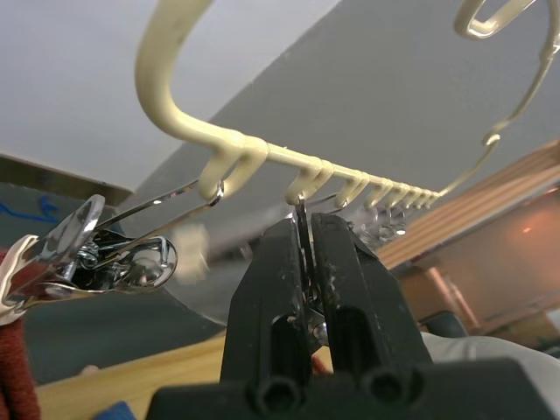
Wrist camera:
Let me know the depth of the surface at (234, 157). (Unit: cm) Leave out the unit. 9.1
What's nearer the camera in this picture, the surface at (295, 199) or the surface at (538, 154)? surface at (295, 199)
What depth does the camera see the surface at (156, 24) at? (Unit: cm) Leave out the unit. 6.8
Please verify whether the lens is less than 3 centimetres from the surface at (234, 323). no
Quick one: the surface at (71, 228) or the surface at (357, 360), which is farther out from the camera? surface at (71, 228)
